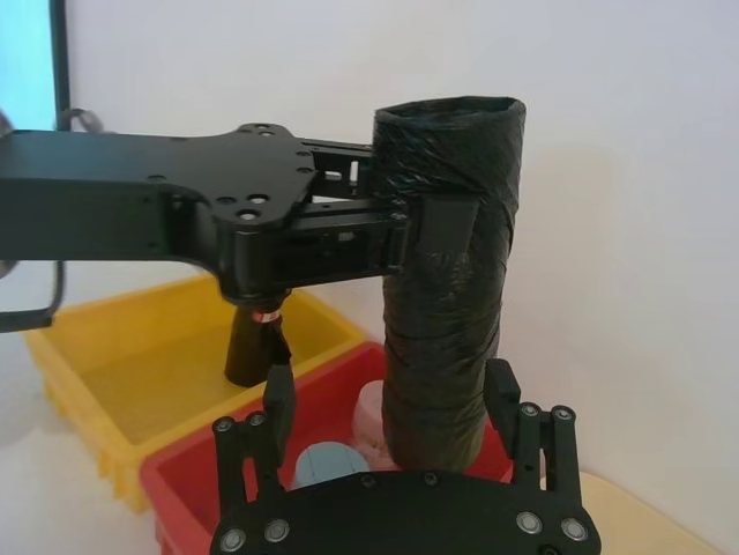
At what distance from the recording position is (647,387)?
1.054 ft

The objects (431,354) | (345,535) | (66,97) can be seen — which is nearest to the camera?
(345,535)

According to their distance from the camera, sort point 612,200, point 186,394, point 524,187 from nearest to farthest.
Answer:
point 612,200
point 524,187
point 186,394

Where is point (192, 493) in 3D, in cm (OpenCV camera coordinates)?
(-12.4, 14.9, 31.2)

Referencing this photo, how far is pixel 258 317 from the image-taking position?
403mm

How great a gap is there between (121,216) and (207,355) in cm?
38.8

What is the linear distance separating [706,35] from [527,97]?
104 mm

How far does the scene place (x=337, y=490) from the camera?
111mm

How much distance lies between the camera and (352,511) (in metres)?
0.106

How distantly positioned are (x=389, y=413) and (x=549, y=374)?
0.721 ft

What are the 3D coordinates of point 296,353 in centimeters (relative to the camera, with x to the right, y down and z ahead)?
(-8.2, 8.2, 49.4)

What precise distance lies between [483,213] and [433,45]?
0.266 metres

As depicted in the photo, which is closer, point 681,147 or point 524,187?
point 681,147

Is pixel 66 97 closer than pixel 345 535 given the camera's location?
No

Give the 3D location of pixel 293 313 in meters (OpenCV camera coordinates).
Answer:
(-0.084, 0.039, 0.492)

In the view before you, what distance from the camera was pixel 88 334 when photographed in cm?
40.2

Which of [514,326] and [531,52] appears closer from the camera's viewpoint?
[531,52]

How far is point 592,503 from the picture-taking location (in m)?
0.347

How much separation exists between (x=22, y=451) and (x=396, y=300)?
34.9cm

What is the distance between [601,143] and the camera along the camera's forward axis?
29.7 cm

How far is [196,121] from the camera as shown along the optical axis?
565 mm

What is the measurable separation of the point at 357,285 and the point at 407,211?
336 mm

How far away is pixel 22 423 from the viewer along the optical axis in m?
0.359
